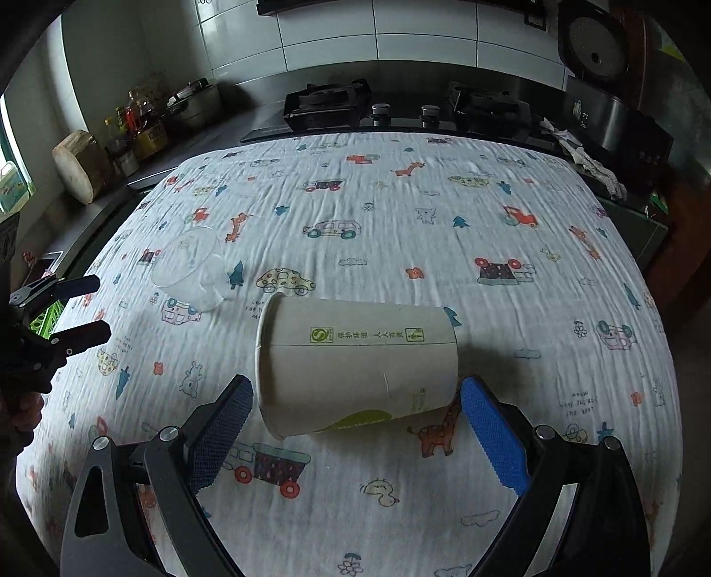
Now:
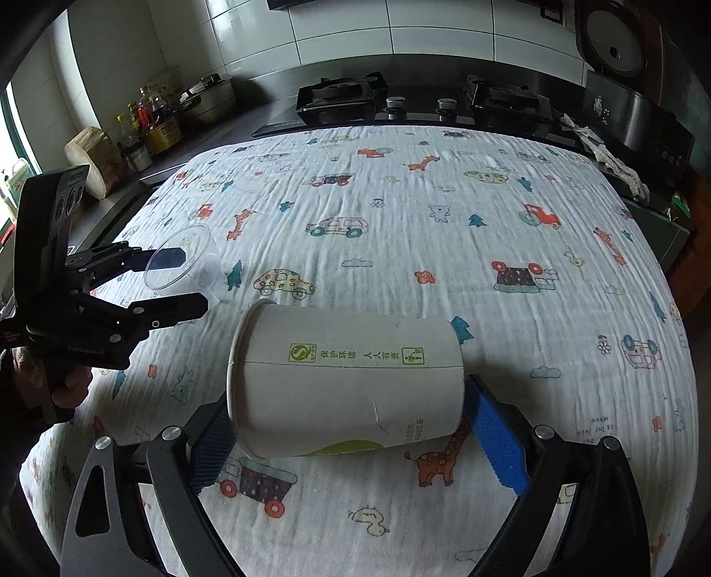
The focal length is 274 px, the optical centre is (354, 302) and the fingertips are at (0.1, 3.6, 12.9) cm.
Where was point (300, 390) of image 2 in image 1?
[322, 366]
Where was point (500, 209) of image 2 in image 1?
[481, 211]
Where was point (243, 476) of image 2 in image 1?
[257, 461]
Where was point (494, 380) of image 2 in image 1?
[482, 361]
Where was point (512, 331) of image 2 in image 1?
[495, 318]
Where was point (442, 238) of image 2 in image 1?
[429, 238]
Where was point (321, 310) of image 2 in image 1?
[332, 299]
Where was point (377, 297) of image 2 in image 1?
[374, 291]
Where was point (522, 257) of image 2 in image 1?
[502, 254]
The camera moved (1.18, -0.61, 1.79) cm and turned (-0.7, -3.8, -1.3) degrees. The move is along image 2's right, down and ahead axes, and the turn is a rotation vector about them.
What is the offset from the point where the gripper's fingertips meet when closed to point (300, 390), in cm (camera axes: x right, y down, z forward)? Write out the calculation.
In image 1: (322, 366)
Lens distortion: small
Corrected for the turn = (322, 366) rotated by (0.7, 3.8, 1.3) degrees = (339, 362)
Parallax in x = 339 - 300 = 39 px
Pixels from centre = 339 - 354 = -15 px
Depth = (focal length * move right - pixels from centre * move ahead) / parallax = (274 * 1.18 - (-15) * 1.79) / 39 = (323.32 - (-26.85)) / 39 = 350.17 / 39 = 9.0 cm
Right of the camera ~ -1.9 cm
Down from the camera ~ 3.0 cm
Offset = (right, down, depth) - fingertips = (-1.9, 3.0, 9.0) - (0.1, 3.6, 12.9) = (-2.0, -0.6, -3.9) cm
If I closed now, would that point be between the fingertips? maybe
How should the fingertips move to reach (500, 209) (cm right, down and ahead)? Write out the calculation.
In image 1: (481, 211)
Lens distortion: too large to triangulate
Estimated depth ~ 21.3 cm
Right of the camera ~ 13.2 cm
Down from the camera ~ -8.5 cm
Offset = (right, down, depth) - fingertips = (13.2, -8.5, 21.3) - (0.1, 3.6, 12.9) = (13.1, -12.1, 8.4) cm
If I closed now, would that point be between the fingertips? no
